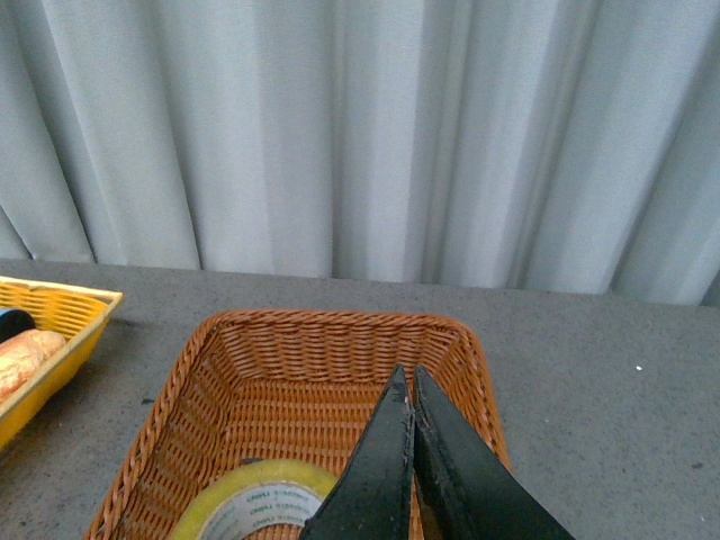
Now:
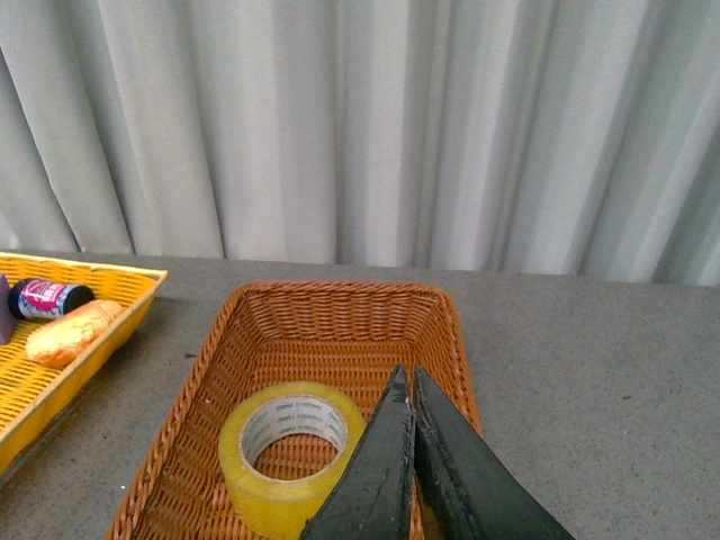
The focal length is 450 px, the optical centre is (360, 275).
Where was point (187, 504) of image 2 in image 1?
out of view
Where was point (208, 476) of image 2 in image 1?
out of view
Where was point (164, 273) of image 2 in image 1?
[119, 296]
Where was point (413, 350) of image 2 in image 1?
hidden
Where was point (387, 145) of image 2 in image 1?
[395, 139]
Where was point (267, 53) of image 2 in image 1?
[247, 22]
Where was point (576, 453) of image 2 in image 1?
out of view
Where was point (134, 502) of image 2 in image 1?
out of view
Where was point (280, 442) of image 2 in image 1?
[255, 534]
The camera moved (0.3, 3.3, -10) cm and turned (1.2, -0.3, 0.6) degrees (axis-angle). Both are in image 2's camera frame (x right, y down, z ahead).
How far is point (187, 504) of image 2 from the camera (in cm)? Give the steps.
In image 1: out of view, so can't triangulate
Estimated depth ≈ 32.3 cm
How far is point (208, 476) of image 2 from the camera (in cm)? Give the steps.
In image 1: out of view, so can't triangulate
Estimated depth ≈ 35.3 cm
